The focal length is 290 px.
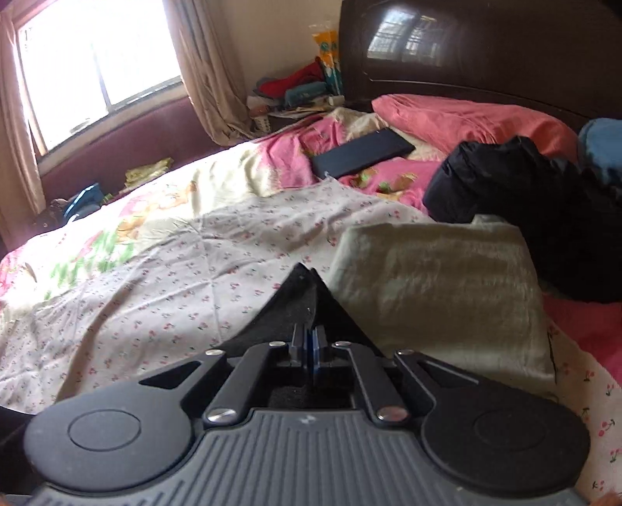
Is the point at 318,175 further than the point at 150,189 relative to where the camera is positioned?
No

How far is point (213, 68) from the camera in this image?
1.572m

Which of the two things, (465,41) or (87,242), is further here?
(87,242)

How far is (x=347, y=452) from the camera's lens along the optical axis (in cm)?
4.5

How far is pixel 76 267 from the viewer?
577 millimetres

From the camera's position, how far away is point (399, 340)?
0.640 ft

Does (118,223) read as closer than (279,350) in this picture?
No

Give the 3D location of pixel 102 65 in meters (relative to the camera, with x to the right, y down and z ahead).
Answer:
(-1.593, -1.523, 1.427)

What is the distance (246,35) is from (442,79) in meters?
1.678

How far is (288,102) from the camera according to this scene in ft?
4.696

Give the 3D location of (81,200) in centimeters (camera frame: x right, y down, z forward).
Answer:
(-140.3, -37.5, 137.5)

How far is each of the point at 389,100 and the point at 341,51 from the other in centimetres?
81.8

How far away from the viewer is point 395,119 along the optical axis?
1.796 feet

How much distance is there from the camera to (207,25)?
4.598 ft

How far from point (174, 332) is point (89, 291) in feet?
0.993

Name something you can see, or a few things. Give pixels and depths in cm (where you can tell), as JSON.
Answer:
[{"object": "pants", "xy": [299, 308]}, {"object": "dark flat case", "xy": [364, 153], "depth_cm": 65.5}, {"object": "folded olive-beige garment", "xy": [439, 288], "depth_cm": 20.6}, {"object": "pink pillow", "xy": [467, 117], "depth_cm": 35.2}, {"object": "dark headboard", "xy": [486, 51], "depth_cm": 47.9}]

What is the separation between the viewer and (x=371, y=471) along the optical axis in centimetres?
4.0

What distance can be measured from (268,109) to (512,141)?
5.873 ft
